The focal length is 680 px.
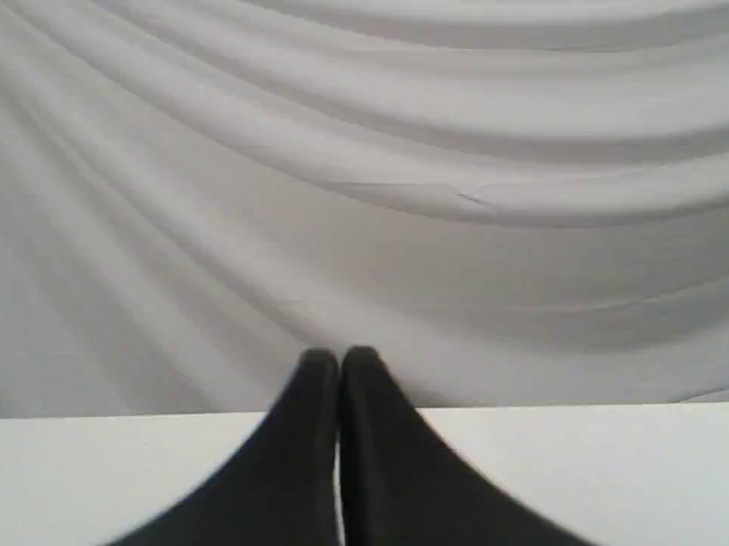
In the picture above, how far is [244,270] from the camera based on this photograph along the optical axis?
45.47 inches

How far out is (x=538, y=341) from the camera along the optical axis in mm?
1249

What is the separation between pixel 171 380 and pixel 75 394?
0.156m

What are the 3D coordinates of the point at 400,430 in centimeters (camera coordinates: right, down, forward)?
(0.5, 2.0, 8.9)

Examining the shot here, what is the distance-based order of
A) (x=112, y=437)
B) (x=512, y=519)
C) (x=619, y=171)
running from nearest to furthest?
(x=512, y=519), (x=112, y=437), (x=619, y=171)

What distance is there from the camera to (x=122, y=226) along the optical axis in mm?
1112

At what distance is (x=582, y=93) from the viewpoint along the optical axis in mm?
1079

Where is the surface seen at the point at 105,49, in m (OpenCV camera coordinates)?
(-0.408, -0.353, 1.050)

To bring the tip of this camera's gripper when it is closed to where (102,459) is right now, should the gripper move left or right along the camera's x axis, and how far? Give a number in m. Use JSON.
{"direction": "left", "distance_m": 0.237}

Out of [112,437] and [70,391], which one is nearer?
[112,437]

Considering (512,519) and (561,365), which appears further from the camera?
(561,365)

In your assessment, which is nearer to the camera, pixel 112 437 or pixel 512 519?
pixel 512 519

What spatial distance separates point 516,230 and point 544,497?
645 mm

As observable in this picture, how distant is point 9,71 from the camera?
3.354 feet

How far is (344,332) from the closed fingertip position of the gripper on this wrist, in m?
1.110

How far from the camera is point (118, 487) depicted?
1.943 ft

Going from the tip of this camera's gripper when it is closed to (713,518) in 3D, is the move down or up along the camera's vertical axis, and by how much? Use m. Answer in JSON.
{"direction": "down", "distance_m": 0.163}

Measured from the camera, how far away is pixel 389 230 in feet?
3.825

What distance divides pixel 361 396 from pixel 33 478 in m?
0.611

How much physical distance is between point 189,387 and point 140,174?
1.229 feet

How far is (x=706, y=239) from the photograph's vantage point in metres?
1.154

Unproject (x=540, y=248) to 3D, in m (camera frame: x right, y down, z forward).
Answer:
(0.295, -0.042, 1.170)

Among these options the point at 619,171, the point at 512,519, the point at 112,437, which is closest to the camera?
the point at 512,519

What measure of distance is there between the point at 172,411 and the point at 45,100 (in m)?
0.555

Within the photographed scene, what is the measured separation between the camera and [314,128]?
3.700ft

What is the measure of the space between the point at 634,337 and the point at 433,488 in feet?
4.163

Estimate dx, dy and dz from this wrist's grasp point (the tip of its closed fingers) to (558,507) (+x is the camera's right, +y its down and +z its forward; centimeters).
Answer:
(15.6, 16.2, 44.0)
